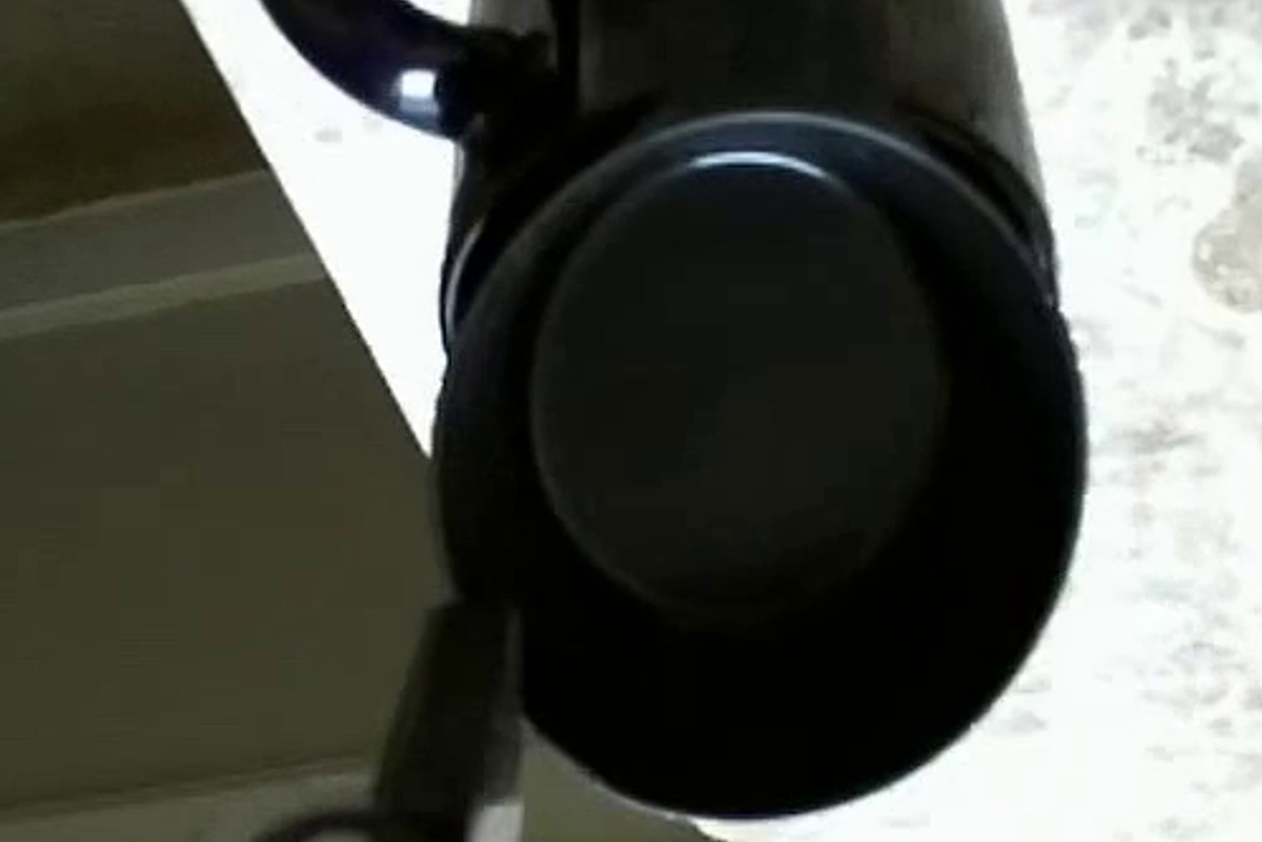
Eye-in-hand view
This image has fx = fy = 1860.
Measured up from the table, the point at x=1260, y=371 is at 0.0 centimetres.
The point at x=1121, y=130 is 0.0 centimetres above the table.
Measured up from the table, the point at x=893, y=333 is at 11.5 centimetres.
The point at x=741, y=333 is 11.5 centimetres above the table.
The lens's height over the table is 26.4 centimetres.
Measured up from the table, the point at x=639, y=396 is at 12.0 centimetres.
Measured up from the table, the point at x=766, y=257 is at 10.8 centimetres.
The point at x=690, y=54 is 8.9 centimetres above the table.
